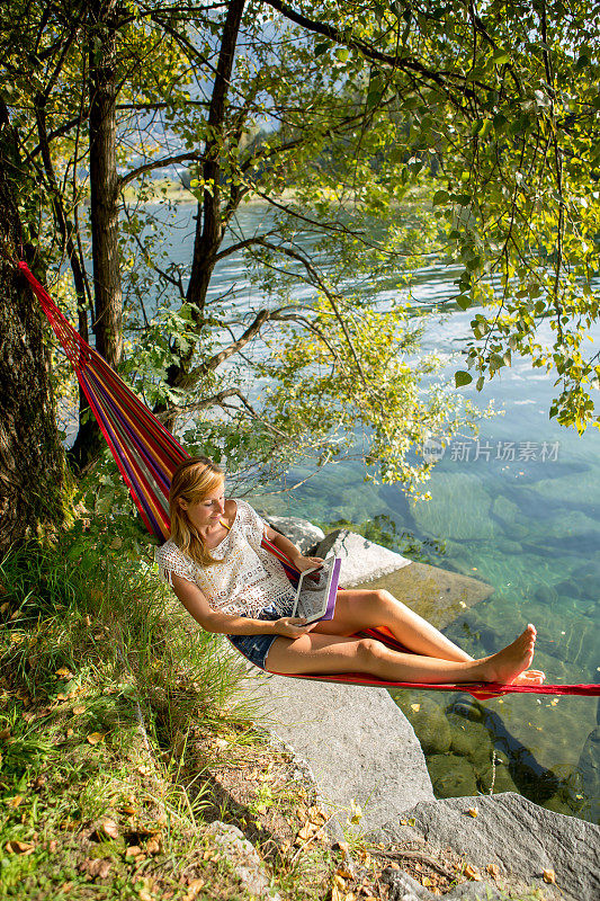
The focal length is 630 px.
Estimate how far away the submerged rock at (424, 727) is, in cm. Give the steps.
Edge pixels: (411, 693), (442, 753)
True span ≈ 33.2 cm
Span in the image = √((442 - 411)² + (753 - 693)²) = 68 px
Depth = focal length × true span / span in the image = 630 × 33.2 / 68 = 307.6 cm
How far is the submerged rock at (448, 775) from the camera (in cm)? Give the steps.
Edge pixels: (429, 774), (475, 774)
True span ≈ 20.2 cm
Span in the image = 475 - 429 = 46 px
Depth = focal length × true span / span in the image = 630 × 20.2 / 46 = 276.7 cm
